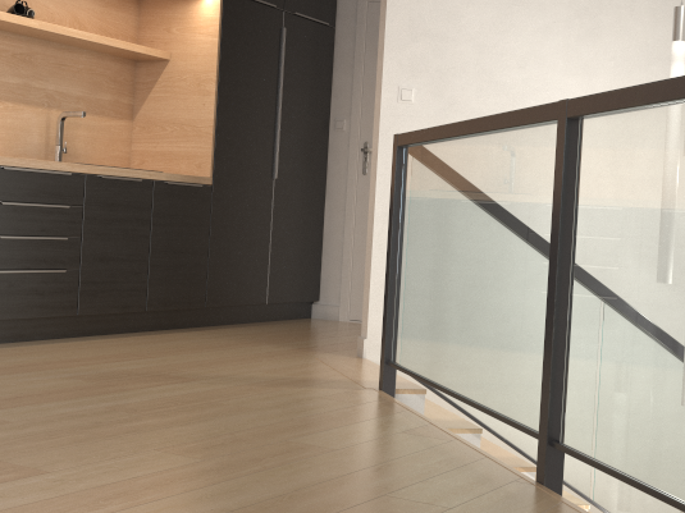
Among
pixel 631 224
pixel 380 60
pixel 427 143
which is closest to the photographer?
pixel 631 224

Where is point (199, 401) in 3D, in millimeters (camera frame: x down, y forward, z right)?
(500, 3954, -495)

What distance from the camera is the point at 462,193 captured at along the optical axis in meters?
3.70

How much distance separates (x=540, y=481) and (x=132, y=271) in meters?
3.36

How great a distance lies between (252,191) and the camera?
671 centimetres

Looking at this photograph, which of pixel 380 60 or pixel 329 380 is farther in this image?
pixel 380 60

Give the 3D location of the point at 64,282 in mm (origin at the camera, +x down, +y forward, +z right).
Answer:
(121, 5461, -1326)

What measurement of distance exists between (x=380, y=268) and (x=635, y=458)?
2.95 metres

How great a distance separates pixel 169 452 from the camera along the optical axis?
10.2 feet

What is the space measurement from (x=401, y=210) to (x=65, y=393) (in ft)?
4.63

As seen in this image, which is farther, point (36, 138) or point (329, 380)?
point (36, 138)

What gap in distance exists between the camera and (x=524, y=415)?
123 inches

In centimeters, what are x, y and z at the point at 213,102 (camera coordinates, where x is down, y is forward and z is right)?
(-86, 635, -72)

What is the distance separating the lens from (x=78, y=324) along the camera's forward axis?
563 centimetres

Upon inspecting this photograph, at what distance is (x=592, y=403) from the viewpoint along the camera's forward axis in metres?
2.74

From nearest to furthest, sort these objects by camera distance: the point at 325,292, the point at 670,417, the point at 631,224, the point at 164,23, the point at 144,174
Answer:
1. the point at 670,417
2. the point at 631,224
3. the point at 144,174
4. the point at 164,23
5. the point at 325,292

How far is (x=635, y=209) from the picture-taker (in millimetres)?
2574

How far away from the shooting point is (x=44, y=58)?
6.04 meters

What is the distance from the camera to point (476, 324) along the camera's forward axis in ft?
11.6

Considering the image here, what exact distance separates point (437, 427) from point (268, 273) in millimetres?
3338

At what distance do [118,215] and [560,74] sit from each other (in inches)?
91.3

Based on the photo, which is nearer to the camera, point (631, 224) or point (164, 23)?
point (631, 224)

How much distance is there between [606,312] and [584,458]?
0.36 meters
